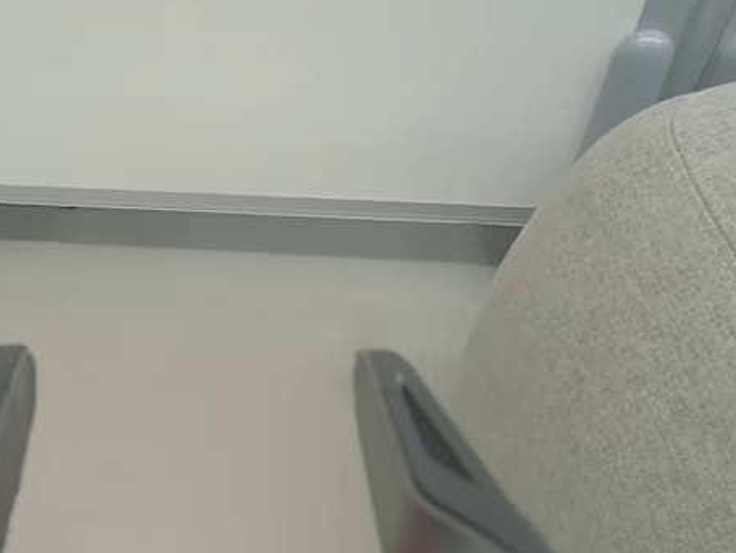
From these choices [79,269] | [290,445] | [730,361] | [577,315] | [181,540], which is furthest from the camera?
[79,269]

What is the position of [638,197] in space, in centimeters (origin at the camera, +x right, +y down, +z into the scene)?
(10.0, -3.0, 34.1)

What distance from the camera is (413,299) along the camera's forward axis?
0.737m

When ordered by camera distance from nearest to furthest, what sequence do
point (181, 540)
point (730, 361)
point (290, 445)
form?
point (730, 361) < point (181, 540) < point (290, 445)

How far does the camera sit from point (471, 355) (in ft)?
1.491

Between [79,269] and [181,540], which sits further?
[79,269]

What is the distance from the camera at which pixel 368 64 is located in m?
0.623

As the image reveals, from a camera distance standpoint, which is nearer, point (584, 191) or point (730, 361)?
point (730, 361)

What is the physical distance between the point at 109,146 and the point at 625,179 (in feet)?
1.423

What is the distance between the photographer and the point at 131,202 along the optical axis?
68.4 centimetres

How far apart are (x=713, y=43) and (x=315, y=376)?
36.7 centimetres

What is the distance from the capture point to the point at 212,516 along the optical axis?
0.545m

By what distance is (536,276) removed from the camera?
37.6 centimetres

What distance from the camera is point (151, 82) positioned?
0.612 meters

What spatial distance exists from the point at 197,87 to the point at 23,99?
0.468ft

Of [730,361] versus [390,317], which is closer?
[730,361]

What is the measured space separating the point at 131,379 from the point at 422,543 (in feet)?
1.877

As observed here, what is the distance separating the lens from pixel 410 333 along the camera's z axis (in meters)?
0.706

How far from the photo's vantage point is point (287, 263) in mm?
749

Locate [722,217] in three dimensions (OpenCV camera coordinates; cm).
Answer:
(11.6, -2.0, 30.8)

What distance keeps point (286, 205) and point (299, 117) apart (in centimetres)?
8.6

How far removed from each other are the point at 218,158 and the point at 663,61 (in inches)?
12.89

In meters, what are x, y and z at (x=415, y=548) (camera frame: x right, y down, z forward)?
(0.005, 0.029, 0.087)
